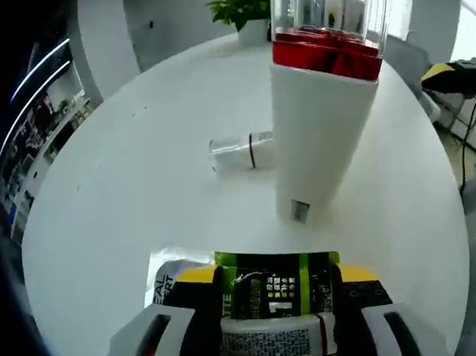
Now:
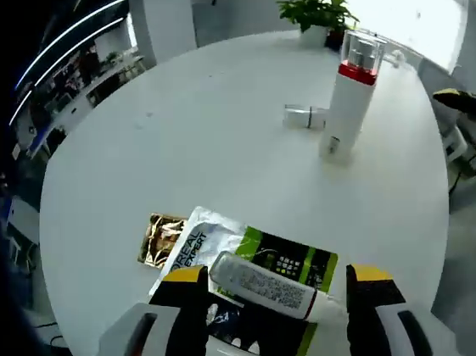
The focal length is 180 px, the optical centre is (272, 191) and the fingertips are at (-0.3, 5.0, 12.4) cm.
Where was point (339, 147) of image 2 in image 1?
[309, 212]
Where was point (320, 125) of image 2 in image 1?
[269, 162]
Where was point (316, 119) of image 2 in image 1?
[262, 155]
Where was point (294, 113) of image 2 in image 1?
[225, 153]
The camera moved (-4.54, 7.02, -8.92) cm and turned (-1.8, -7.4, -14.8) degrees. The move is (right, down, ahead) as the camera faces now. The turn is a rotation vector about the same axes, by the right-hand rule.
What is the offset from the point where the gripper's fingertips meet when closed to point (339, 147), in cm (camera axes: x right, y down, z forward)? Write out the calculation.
Match in image 1: (309, 212)
Lens distortion: small
With the camera's turn undone = (309, 212) rotated by (1.8, 7.4, 14.8) degrees = (327, 219)
Parallax in y = 219 - 147 = 72 px
Pixels from centre = 219 - 191 = 28 px
Depth = (focal length * move down - pixels from centre * move ahead) / parallax = (180 * 7.02 - 28 * (-8.92)) / 72 = (1263.6 - (-249.76)) / 72 = 1513.36 / 72 = 21.0 cm
Right of the camera ≈ 8.4 cm
Down from the camera ≈ -5.5 cm
From the fingertips = (right, down, depth) - fingertips = (8.4, -5.5, 21.0) - (-0.3, 5.0, 12.4) = (8.7, -10.5, 8.6) cm
Between the fingers? no
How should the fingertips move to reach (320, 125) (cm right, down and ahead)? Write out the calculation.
Match in image 1: (269, 162)
Lens distortion: too large to triangulate
Estimated depth ≈ 25.7 cm
Right of the camera ≈ 7.4 cm
Down from the camera ≈ -10.2 cm
From the fingertips = (right, down, depth) - fingertips = (7.4, -10.2, 25.7) - (-0.3, 5.0, 12.4) = (7.7, -15.2, 13.3) cm
Between the fingers? no
